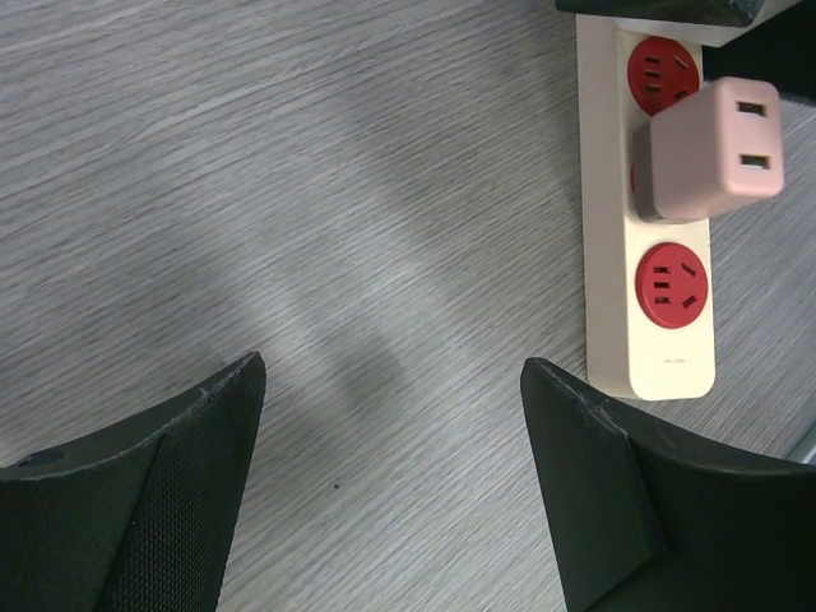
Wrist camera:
The arm's lateral step to align the jaws with the power strip at x=644, y=360 is 4.0 inches right.
Moving straight along its axis, the tool tip reaches the level of the power strip at x=644, y=360 after 1.3 inches.
